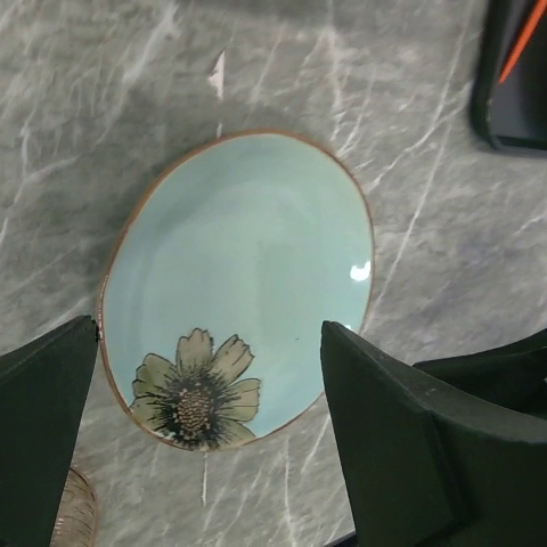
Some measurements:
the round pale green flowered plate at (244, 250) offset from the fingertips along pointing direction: 104 mm
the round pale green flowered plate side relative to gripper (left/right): right
